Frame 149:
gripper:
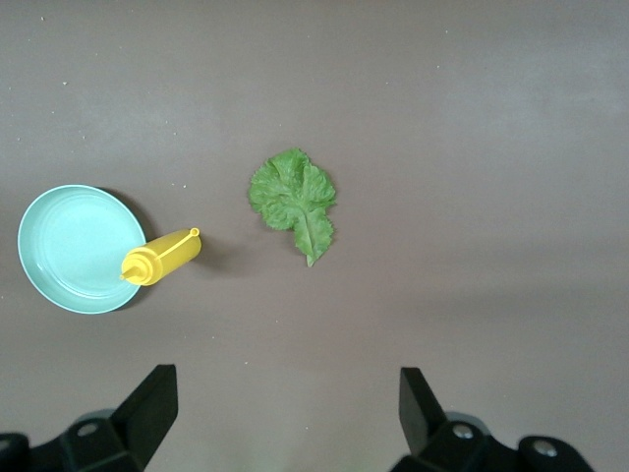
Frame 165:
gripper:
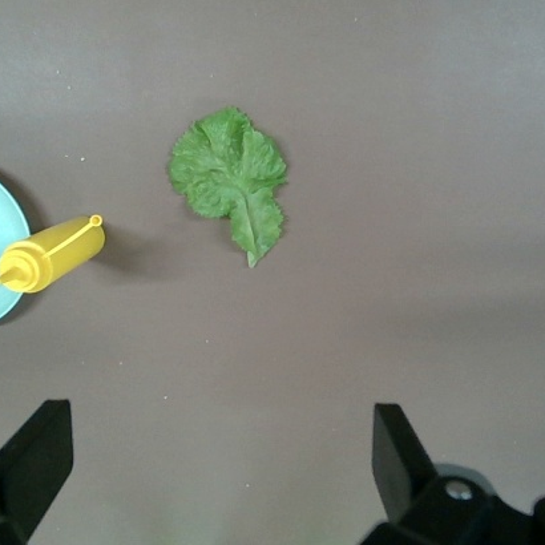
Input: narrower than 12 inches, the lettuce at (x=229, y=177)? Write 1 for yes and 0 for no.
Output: 1
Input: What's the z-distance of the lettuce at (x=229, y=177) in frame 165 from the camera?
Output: 21.6 inches.
